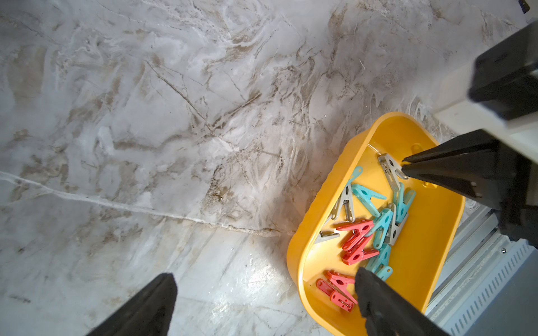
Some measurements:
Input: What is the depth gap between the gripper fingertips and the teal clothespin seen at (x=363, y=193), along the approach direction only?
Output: approximately 168 mm
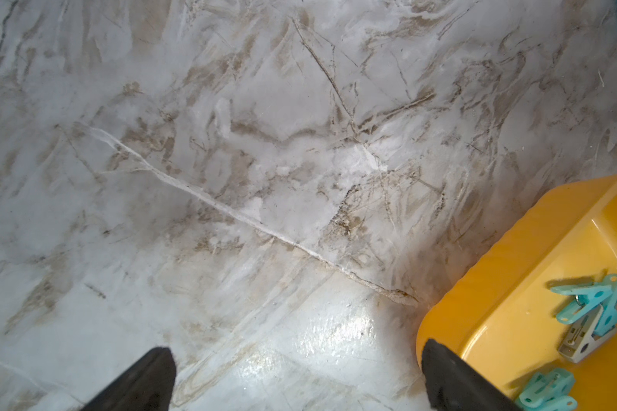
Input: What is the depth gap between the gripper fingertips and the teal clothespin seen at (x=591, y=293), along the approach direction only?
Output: approximately 120 mm
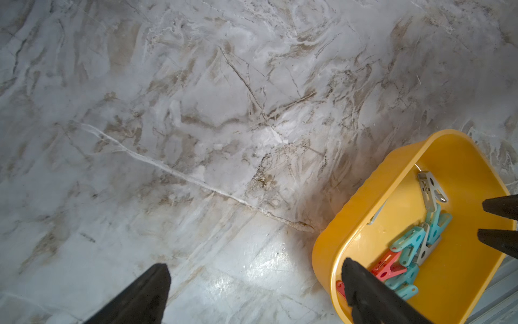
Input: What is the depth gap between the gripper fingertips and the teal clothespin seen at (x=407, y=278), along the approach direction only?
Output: approximately 95 mm
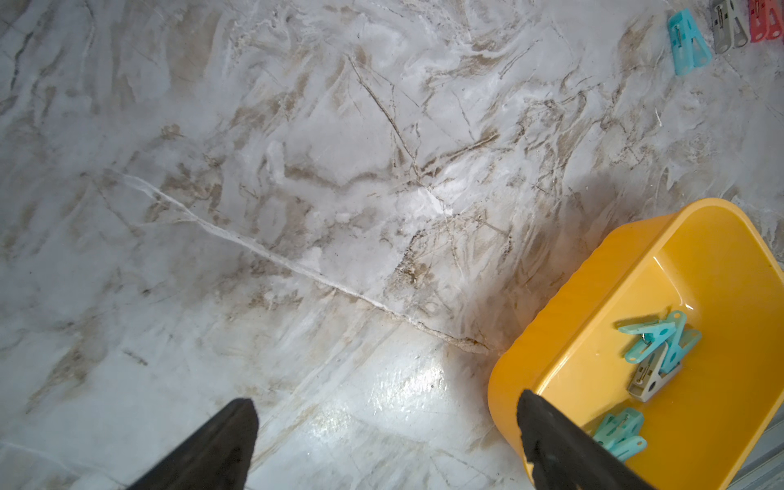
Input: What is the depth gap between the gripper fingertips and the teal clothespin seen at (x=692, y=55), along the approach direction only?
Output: approximately 262 mm
